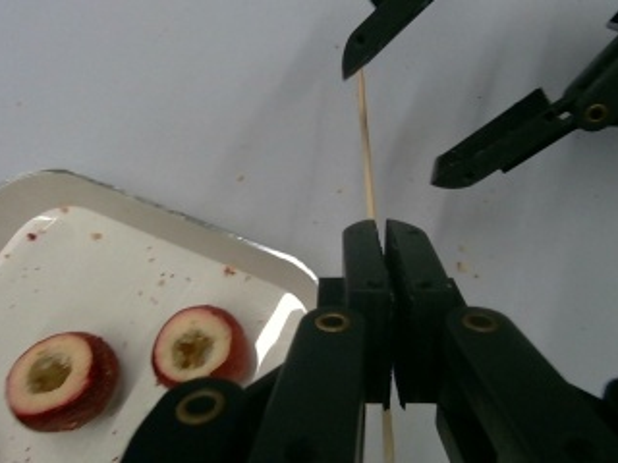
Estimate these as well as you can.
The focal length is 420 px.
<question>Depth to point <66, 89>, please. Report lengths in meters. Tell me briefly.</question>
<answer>Looking through the camera, point <66, 89> is about 0.217 m away.</answer>
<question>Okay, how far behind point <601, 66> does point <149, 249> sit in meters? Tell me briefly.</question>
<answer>Point <149, 249> is more remote from the camera than point <601, 66> by 0.065 m.</answer>
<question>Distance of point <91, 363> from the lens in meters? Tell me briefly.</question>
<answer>In camera coordinates, point <91, 363> has a depth of 0.137 m.</answer>
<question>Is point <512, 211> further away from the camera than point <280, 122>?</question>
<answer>no</answer>
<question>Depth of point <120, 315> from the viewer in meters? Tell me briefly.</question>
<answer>The distance between the lens and point <120, 315> is 0.163 m.</answer>
